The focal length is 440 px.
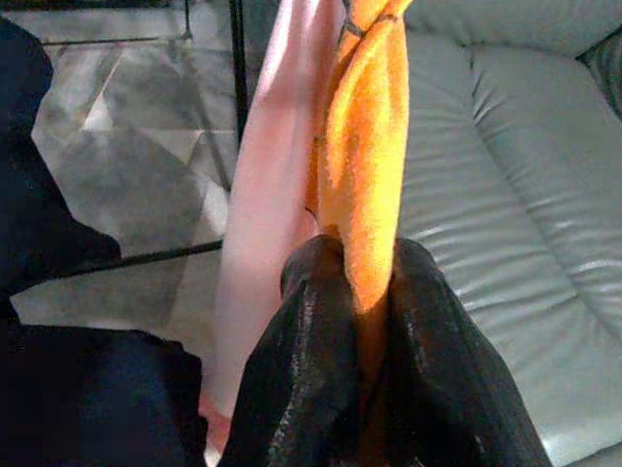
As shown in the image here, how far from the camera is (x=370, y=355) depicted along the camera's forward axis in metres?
0.069

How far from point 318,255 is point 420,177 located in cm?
47.3

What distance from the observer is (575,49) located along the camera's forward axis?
74.7cm

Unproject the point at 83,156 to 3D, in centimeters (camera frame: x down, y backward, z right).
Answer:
(-16.9, -98.6, -50.3)

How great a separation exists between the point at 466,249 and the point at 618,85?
1.539 feet

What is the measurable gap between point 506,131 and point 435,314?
629mm

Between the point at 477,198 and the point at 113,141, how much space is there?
0.841 meters

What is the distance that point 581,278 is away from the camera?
1.722 feet

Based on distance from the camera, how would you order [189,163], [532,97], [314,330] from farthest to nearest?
[189,163]
[532,97]
[314,330]

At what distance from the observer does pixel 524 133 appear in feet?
2.025

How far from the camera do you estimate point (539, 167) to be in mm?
592

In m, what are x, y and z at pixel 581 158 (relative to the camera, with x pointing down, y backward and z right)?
(-0.108, -0.619, 0.387)

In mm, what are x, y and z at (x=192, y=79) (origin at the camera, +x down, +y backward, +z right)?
(-397, -1140, -304)

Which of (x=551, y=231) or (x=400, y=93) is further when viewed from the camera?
(x=551, y=231)

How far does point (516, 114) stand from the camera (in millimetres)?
633

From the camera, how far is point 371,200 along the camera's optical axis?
70 mm

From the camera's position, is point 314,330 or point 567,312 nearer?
point 314,330

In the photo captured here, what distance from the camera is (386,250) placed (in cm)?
7.0

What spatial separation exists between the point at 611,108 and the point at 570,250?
32.4 cm

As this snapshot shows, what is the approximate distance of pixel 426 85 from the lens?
0.583 meters

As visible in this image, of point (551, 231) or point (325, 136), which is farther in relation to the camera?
point (551, 231)

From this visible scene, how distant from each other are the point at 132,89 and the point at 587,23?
990mm

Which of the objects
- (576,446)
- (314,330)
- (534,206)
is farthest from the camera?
(534,206)
